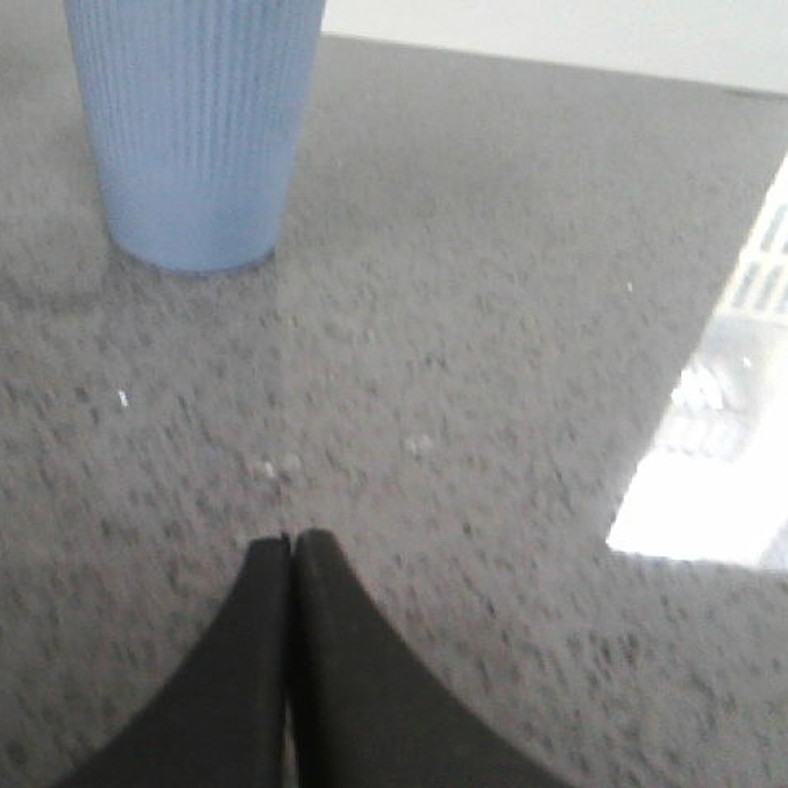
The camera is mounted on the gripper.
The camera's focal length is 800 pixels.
left or right to line up w/ the light blue ribbed cup? Use a full sentence. Relative to the gripper, the light blue ribbed cup is on the left.
Along the approach vector, what's the offset from the TCP to the light blue ribbed cup? Use a full sentence. Along the tool axis, the light blue ribbed cup sits beyond the tool tip by 12.5 cm.
My hand camera: how far up or down to the light blue ribbed cup from my aim? Use a full sentence. From the hand camera's perspective, the light blue ribbed cup is offset from the gripper centerline by 6.8 cm up.
